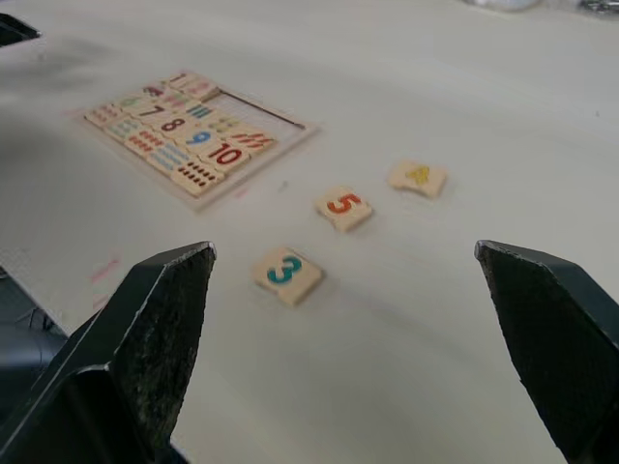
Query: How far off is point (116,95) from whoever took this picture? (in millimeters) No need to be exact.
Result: 389
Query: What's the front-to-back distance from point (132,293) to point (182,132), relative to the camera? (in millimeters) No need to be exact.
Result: 256
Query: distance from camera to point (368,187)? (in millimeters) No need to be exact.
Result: 264
